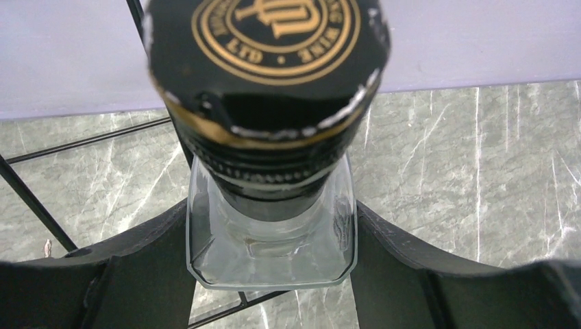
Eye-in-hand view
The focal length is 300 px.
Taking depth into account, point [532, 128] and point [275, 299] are 39.0 centimeters apart.
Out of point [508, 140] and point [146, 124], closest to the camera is point [146, 124].
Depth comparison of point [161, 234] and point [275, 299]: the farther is point [275, 299].
